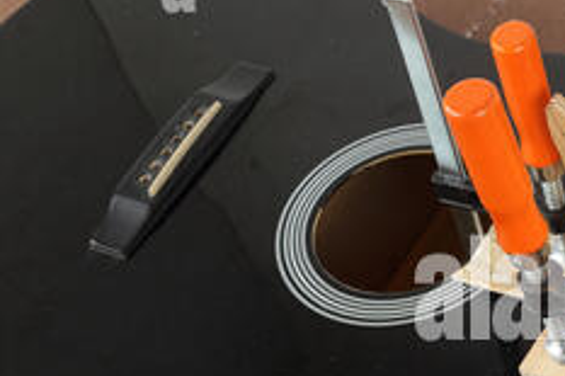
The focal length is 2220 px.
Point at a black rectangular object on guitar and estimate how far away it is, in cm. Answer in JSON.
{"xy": [178, 158], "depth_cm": 140.8}
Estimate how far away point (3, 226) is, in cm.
142.0
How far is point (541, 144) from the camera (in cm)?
114.2
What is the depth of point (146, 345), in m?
1.352
